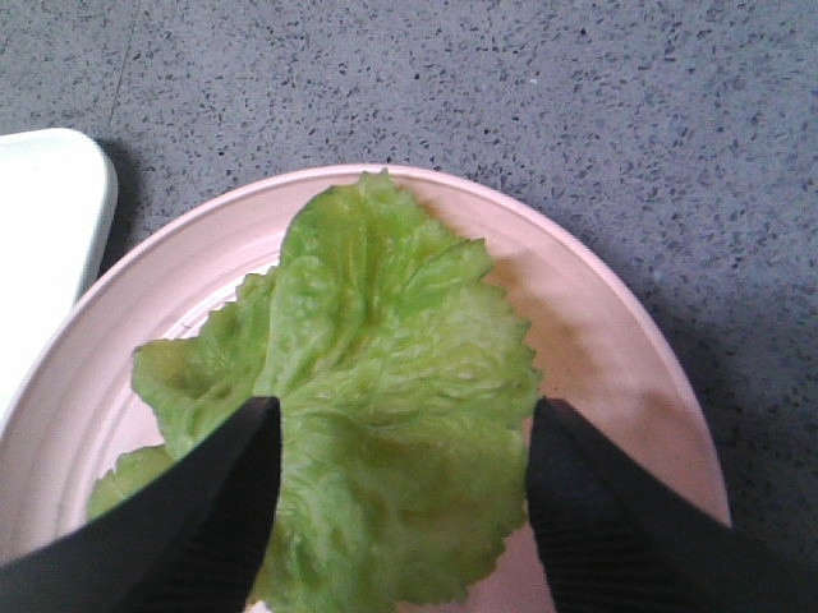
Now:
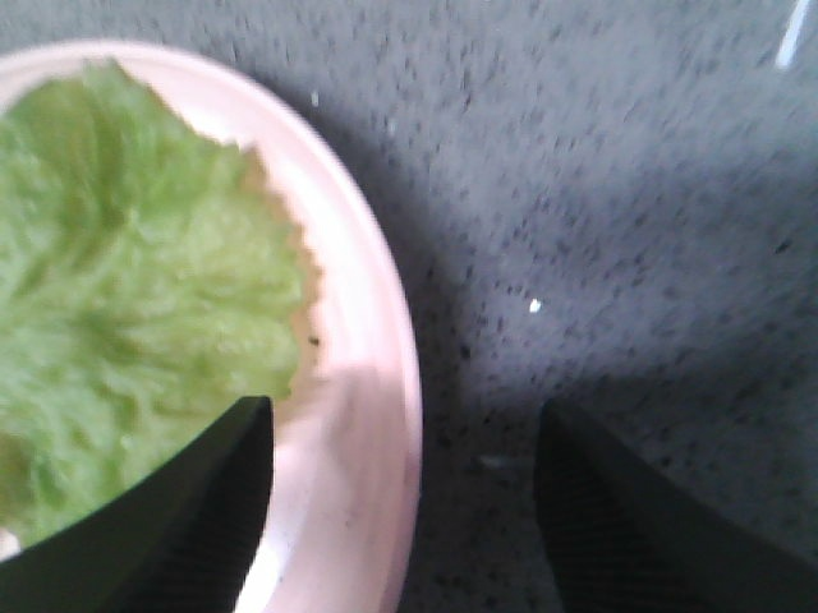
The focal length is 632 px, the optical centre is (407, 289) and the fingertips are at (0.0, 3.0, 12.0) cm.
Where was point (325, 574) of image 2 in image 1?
out of view
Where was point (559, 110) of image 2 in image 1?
out of view
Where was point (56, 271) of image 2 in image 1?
[324, 364]
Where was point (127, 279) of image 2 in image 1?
[381, 375]
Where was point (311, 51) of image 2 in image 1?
[577, 190]
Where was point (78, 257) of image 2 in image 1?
[342, 352]
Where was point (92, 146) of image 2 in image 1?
[363, 248]
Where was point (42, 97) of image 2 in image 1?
[327, 204]
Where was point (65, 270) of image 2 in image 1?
[331, 364]
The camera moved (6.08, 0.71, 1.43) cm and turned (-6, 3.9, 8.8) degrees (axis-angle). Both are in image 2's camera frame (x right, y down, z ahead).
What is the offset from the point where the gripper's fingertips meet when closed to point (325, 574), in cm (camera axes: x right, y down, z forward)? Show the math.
Match in image 1: out of view, so can't triangulate
Depth by eye ≈ 13.9 cm
Right of the camera = (x - centre x) * depth / focal length = (325 - 407) * 13.9 / 632 = -1.8 cm
Down from the camera = (y - centre y) * depth / focal length = (574 - 289) * 13.9 / 632 = 6.3 cm
From the fingertips = (right, down, depth) - fingertips = (-1.8, 6.3, 13.9) - (0.0, 3.0, 12.0) = (-1.8, 3.3, 1.9) cm
If I closed now, would that point be between the fingertips? no
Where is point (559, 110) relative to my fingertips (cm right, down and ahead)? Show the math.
Match in image 1: out of view, so can't triangulate
Depth by eye ≈ 16.3 cm
Right of the camera = (x - centre x) * depth / focal length = (559 - 407) * 16.3 / 632 = 3.9 cm
Down from the camera = (y - centre y) * depth / focal length = (110 - 289) * 16.3 / 632 = -4.6 cm
From the fingertips = (right, down, depth) - fingertips = (3.9, -4.6, 16.3) - (0.0, 3.0, 12.0) = (3.9, -7.6, 4.3) cm
If I closed now, would that point be between the fingertips? no
